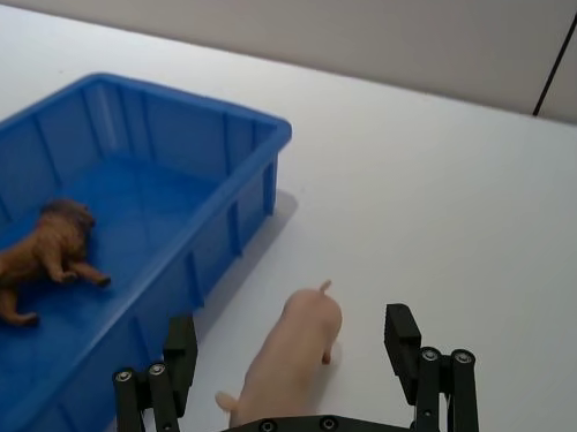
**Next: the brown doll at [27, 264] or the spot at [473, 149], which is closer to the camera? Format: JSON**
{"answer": "brown doll at [27, 264]"}

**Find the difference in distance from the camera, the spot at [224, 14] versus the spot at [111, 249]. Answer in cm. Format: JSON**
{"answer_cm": 23.4}

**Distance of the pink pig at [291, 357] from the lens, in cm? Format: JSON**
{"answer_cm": 20.5}

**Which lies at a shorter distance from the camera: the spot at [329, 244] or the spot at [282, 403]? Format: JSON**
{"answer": "spot at [282, 403]"}

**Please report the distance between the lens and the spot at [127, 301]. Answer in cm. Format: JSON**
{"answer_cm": 19.7}

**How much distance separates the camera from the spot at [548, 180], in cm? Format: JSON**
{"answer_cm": 39.1}

